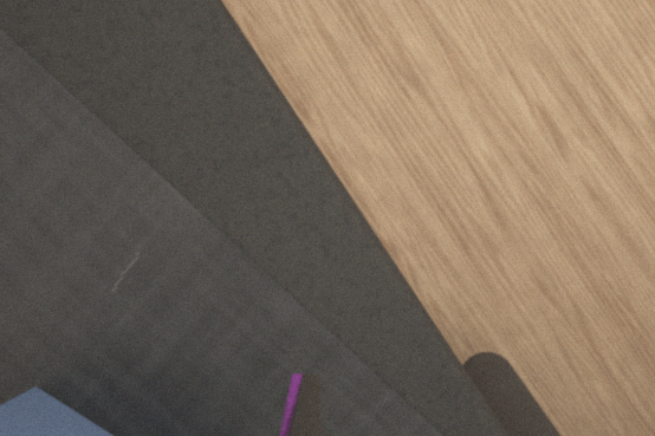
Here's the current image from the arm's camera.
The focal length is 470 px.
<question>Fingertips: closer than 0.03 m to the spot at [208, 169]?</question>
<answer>nope</answer>
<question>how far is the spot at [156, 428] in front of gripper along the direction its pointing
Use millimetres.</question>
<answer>around 31 mm</answer>
